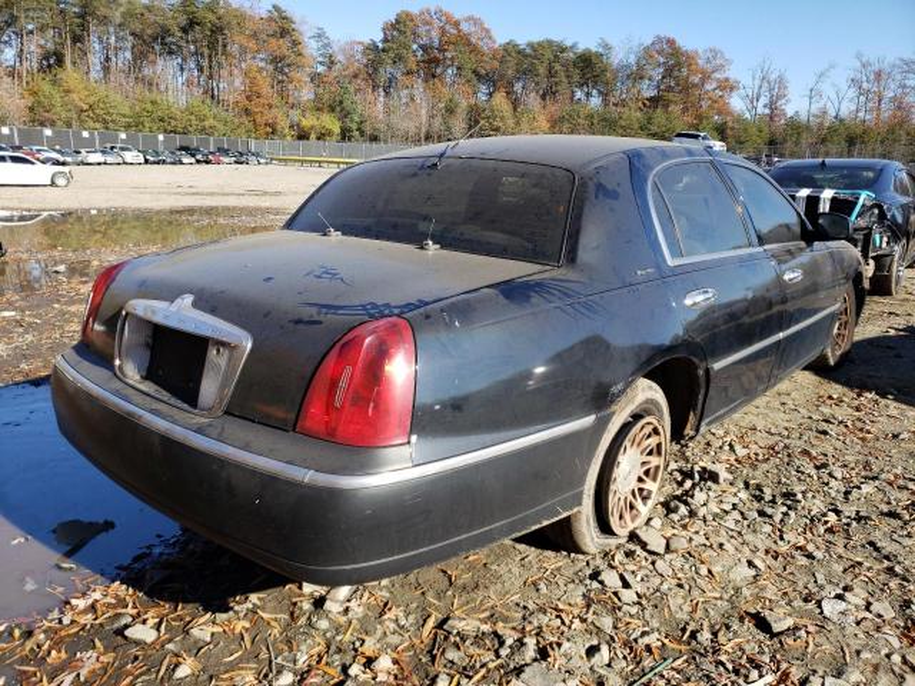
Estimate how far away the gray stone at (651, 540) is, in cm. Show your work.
Edge pixels: (635, 539), (666, 539)
True size ≈ 13.2 cm
Apparent size = 666 - 635 = 31 px
Focal length ≈ 720 px
Distance from the camera = focal length × true size / apparent size = 720 × 13.2 / 31 = 306.6 cm
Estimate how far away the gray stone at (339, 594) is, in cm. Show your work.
Edge pixels: (326, 598), (355, 585)
True size ≈ 11.8 cm
Apparent size = √((355 - 326)² + (598 - 585)²) = 32 px
Distance from the camera = focal length × true size / apparent size = 720 × 11.8 / 32 = 265.5 cm
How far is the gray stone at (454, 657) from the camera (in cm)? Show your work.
Edge pixels: (444, 649), (467, 662)
True size ≈ 8.7 cm
Apparent size = √((467 - 444)² + (662 - 649)²) = 26 px
Distance from the camera = focal length × true size / apparent size = 720 × 8.7 / 26 = 240.9 cm
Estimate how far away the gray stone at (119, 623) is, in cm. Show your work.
Edge pixels: (127, 613), (114, 631)
True size ≈ 7.6 cm
Apparent size = √((127 - 114)² + (631 - 613)²) = 22 px
Distance from the camera = focal length × true size / apparent size = 720 × 7.6 / 22 = 248.7 cm
